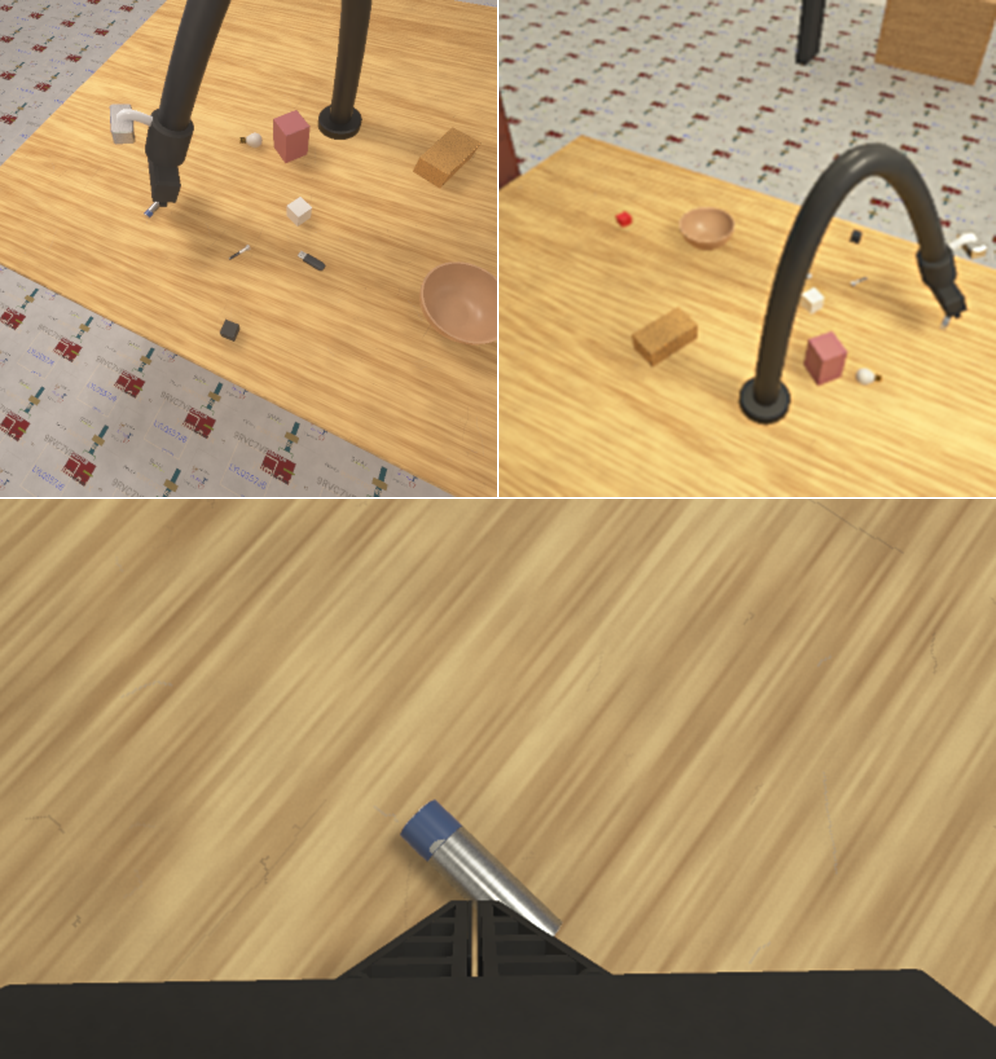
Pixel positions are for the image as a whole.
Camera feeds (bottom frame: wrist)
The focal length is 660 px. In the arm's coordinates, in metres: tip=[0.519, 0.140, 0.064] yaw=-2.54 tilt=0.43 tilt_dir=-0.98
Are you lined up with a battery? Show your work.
Battery: at (471, 865)
Where the gripper would land: (473, 914)
Offset right in the picture ~ 0.000 m
Offset up in the picture ~ 0.012 m
Picture right, in the arm's axes = (cos(yaw), sin(yaw)) = (cos(-2.54), sin(-2.54)) = (-0.824, -0.566)
Picture up, in the arm's axes = (-sin(yaw), cos(yaw)) = (0.566, -0.824)
Move = offset right * picture right + offset up * picture up = 0.000 * (-0.824, -0.566) + 0.012 * (0.566, -0.824) = (0.007, -0.010) m
New position = tip + move = (0.519, 0.140) + (0.007, -0.010) = (0.526, 0.130) m
Length of the move = sqrt(0.007**2 + (-0.010)**2) = 0.012 m
Lined up (within 0.02 m)? 0.012 < 0.02, so yes
